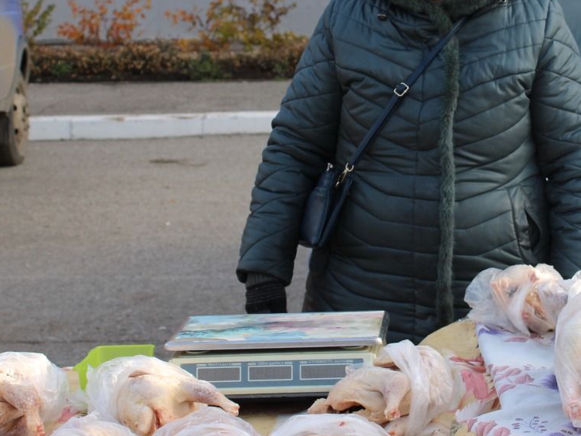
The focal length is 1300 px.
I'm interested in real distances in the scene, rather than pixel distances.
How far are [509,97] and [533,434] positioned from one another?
1334 mm

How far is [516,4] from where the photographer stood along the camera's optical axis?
3.08 meters

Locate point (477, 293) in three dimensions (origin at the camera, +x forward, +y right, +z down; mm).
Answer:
(2459, 355, 143)

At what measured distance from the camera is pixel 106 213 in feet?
30.7

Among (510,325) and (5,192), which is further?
(5,192)

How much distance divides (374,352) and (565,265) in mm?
922

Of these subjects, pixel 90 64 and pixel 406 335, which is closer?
pixel 406 335

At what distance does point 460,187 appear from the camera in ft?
10.1

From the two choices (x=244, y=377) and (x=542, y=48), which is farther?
(x=542, y=48)

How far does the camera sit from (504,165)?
310cm

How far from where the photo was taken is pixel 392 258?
10.4 feet

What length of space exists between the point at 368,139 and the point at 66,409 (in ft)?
3.63

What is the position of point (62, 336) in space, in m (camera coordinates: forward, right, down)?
(6.36, -1.08, 0.56)

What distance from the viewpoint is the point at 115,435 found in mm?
1962

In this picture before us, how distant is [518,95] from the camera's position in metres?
3.05

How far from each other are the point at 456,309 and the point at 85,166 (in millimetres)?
8499

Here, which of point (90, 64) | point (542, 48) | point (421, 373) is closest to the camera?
point (421, 373)

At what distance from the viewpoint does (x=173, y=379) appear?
211 centimetres

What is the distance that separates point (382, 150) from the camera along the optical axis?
3.13 m

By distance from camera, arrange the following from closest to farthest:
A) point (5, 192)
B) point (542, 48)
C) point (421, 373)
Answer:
point (421, 373) → point (542, 48) → point (5, 192)

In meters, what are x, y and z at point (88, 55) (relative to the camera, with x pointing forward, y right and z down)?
(16.14, -2.48, -2.00)

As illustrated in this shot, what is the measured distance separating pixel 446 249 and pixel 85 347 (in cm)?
339

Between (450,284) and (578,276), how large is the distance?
816 millimetres
